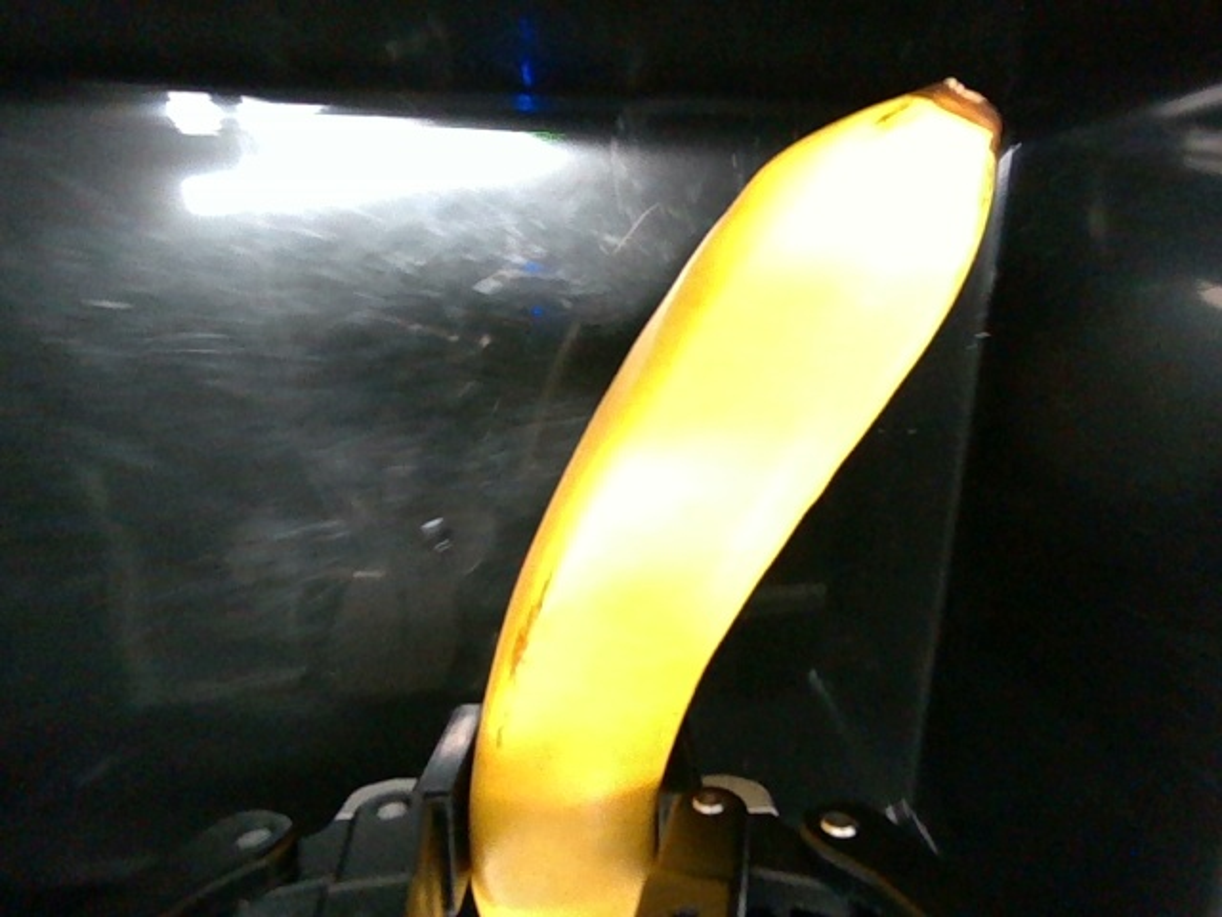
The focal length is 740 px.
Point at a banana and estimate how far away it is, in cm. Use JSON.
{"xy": [812, 297], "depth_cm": 10.0}
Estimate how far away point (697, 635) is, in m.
0.113
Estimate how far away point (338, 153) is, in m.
0.170
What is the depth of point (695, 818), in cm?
11.2
